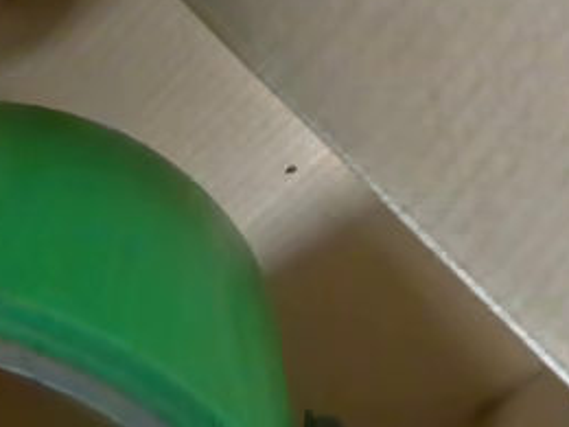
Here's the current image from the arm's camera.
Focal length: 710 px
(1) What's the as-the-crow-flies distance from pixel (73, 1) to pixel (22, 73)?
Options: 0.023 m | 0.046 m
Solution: 0.023 m
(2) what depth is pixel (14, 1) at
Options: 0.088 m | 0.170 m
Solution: 0.170 m
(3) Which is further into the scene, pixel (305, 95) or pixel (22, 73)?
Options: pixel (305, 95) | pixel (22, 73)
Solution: pixel (22, 73)
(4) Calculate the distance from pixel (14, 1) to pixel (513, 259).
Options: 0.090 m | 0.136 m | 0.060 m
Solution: 0.136 m
